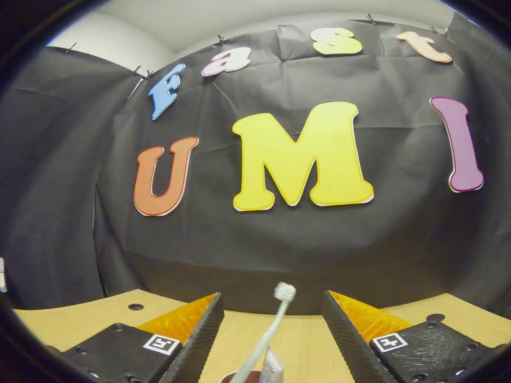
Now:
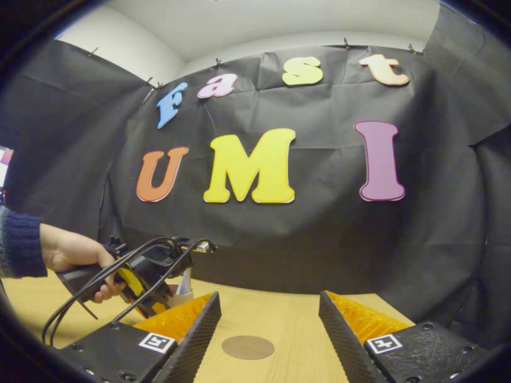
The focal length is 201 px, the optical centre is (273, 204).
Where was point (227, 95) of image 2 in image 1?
[244, 68]
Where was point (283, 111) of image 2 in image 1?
[328, 83]
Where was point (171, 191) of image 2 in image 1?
[182, 199]
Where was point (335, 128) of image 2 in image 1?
[401, 104]
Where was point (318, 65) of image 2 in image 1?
[352, 36]
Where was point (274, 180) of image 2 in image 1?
[341, 172]
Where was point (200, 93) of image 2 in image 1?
[204, 71]
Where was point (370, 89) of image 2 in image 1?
[419, 64]
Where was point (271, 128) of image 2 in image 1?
[320, 102]
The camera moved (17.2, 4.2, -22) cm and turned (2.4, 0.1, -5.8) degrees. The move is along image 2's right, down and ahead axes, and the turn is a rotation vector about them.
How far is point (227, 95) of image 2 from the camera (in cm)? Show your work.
Match in image 1: (244, 68)
Lens distortion: too large to triangulate
Depth ≈ 85.9 cm
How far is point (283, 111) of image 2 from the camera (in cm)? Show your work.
Match in image 1: (328, 83)
Lens distortion: too large to triangulate
Depth ≈ 74.4 cm
